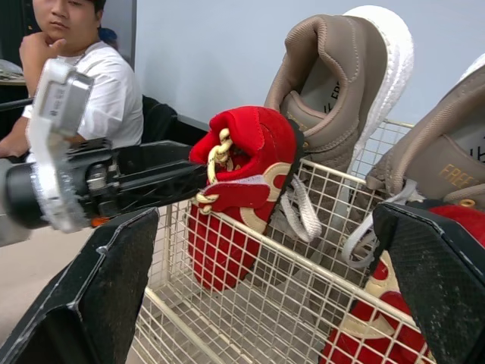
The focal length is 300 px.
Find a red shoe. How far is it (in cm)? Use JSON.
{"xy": [253, 144], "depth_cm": 19.3}
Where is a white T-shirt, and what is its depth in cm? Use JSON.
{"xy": [114, 115], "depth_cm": 86.6}
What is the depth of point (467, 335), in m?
0.061
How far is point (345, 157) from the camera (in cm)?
23.0
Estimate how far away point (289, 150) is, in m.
0.205
